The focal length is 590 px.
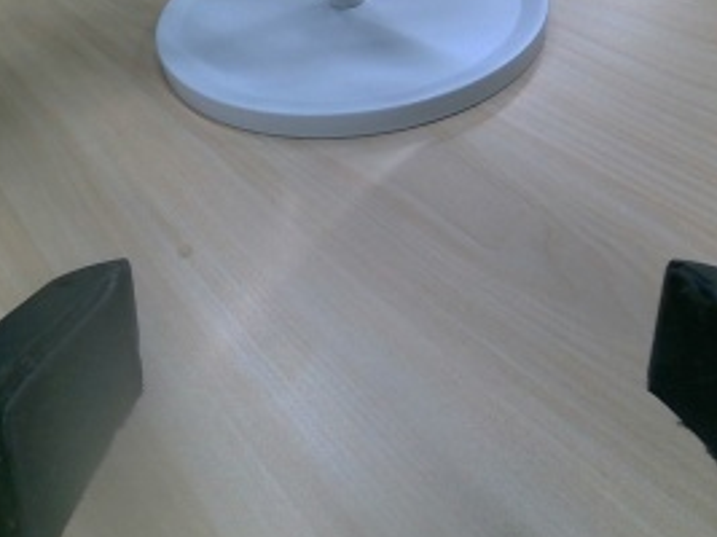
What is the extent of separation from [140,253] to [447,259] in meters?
0.114

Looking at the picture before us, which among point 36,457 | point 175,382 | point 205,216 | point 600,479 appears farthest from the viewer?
point 205,216

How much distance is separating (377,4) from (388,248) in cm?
16.2

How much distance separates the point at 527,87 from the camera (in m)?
0.266

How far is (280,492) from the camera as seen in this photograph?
160 millimetres

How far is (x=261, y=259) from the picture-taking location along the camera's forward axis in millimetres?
213

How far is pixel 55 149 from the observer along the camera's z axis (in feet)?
0.873

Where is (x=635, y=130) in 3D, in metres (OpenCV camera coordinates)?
(0.114, -0.057, 0.242)

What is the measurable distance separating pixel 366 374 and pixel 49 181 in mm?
171

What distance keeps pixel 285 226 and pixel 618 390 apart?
0.412 ft

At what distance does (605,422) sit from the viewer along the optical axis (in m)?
0.165

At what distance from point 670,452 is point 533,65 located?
187mm

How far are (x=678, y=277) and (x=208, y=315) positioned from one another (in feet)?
0.491

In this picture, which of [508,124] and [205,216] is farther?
[508,124]

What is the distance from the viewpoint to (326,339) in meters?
0.189

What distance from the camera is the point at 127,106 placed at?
11.16 inches

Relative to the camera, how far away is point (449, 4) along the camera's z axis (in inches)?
11.70

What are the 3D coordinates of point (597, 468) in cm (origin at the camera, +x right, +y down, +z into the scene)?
(6.3, 5.3, 15.8)

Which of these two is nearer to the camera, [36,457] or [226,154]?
[36,457]

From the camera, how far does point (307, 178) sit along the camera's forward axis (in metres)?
0.239

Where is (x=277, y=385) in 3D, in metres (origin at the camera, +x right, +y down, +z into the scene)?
(-0.025, 0.036, 0.180)

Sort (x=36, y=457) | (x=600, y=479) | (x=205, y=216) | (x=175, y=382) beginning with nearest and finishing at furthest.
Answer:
(x=36, y=457), (x=600, y=479), (x=175, y=382), (x=205, y=216)

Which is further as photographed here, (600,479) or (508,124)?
(508,124)
